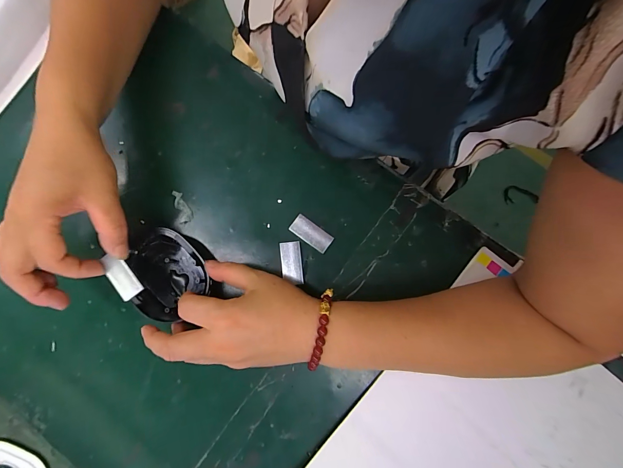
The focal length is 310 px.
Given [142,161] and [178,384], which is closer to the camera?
[178,384]

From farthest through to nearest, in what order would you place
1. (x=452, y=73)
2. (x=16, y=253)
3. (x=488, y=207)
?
(x=488, y=207)
(x=16, y=253)
(x=452, y=73)

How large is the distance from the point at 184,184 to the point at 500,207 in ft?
3.78

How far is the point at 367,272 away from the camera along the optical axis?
30.5 centimetres

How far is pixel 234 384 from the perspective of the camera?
29.2cm

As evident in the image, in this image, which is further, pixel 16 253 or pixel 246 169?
pixel 246 169

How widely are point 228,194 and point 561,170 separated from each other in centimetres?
26.8

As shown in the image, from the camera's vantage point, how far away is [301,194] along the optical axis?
31.6 cm

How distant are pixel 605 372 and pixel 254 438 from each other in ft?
1.10

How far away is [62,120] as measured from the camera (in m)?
0.23

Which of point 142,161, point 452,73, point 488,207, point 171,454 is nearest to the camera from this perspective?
point 452,73

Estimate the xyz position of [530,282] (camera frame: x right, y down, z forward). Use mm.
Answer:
(167, 37, 237)

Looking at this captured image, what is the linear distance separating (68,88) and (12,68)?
0.17m

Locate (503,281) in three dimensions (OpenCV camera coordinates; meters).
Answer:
(0.165, 0.041, 0.267)

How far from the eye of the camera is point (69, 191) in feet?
0.76

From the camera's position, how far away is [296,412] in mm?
293

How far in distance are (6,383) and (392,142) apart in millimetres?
409

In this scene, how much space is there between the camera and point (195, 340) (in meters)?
0.24

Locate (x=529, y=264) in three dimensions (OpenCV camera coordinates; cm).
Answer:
(16.7, 2.3, 23.8)

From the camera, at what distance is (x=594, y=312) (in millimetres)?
195

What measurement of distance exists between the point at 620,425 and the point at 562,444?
0.184 feet

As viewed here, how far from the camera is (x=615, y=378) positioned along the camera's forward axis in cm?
29.2

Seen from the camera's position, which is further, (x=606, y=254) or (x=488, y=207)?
(x=488, y=207)
